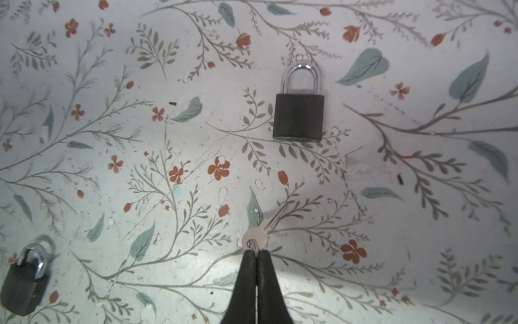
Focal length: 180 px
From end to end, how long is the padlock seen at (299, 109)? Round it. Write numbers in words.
Five centimetres
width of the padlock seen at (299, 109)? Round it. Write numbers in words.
Three centimetres
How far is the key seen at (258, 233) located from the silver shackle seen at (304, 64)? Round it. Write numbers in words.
Twelve centimetres
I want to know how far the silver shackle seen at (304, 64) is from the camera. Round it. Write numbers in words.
Thirteen centimetres
